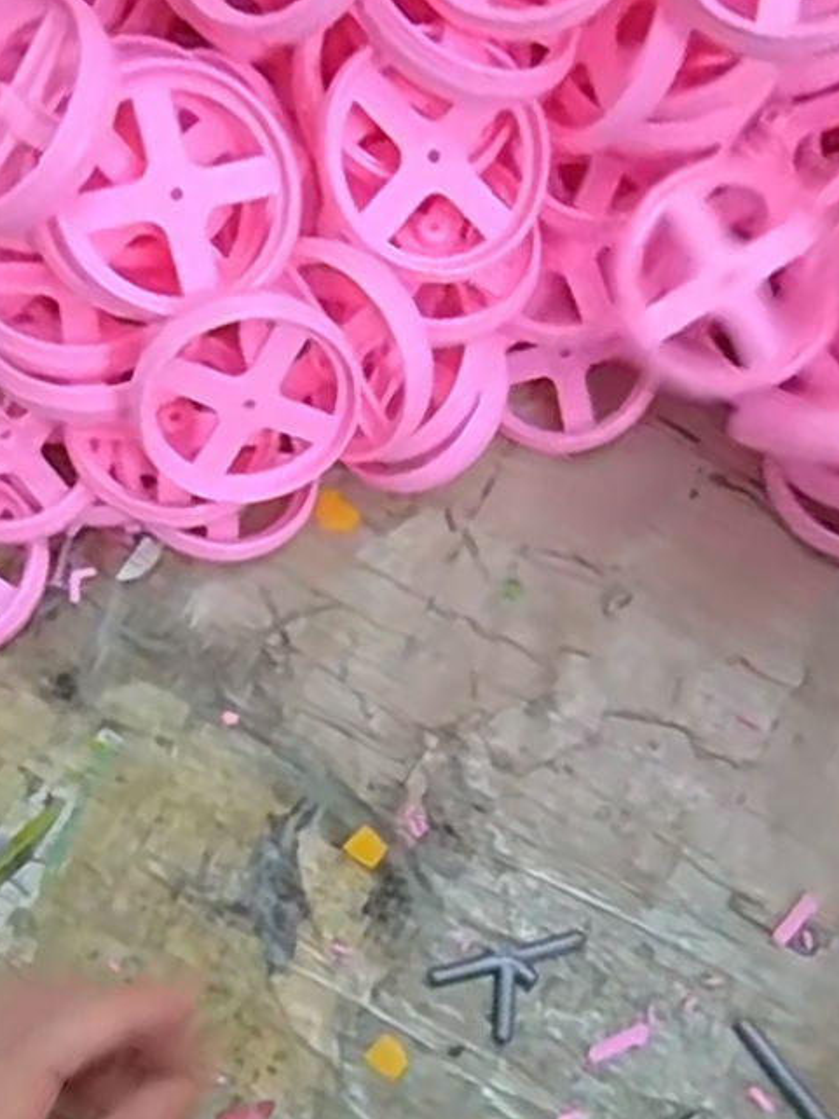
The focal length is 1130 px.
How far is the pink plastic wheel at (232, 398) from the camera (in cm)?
32.6
